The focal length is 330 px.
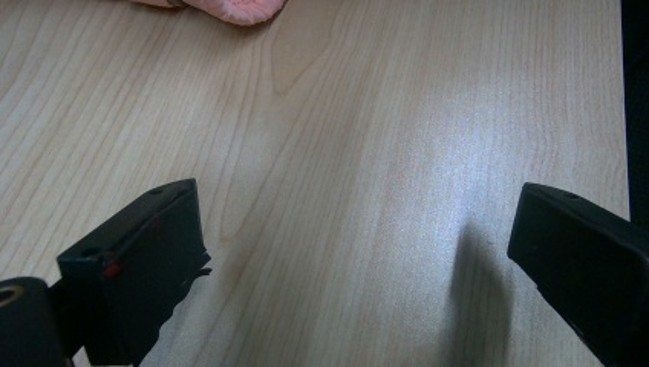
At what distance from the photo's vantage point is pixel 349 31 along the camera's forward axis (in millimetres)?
139

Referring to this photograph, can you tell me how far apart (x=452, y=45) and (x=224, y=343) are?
0.138 meters

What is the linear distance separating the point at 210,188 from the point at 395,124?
7.1 cm

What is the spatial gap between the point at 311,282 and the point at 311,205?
2.5 cm

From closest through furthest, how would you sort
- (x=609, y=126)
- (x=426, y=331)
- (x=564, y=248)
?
(x=564, y=248), (x=426, y=331), (x=609, y=126)

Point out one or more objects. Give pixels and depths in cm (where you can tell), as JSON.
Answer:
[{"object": "pink glove", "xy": [241, 6]}, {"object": "pale wooden table", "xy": [368, 138], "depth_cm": 12.1}]

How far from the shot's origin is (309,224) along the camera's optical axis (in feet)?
0.363

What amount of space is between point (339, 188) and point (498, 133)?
62 mm

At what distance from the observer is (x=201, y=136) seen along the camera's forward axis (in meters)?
0.124

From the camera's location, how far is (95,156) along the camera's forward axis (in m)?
0.122

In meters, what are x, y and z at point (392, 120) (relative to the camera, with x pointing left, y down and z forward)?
(-0.025, -0.024, 0.123)

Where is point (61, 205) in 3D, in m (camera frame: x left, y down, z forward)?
(0.093, 0.008, 0.116)

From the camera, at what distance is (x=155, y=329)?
0.071 m

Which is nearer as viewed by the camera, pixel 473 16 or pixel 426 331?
pixel 426 331

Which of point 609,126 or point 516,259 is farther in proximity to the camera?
point 609,126

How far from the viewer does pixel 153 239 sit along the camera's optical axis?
0.069 metres

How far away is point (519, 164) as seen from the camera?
0.380 ft

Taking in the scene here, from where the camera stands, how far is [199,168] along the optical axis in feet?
0.391
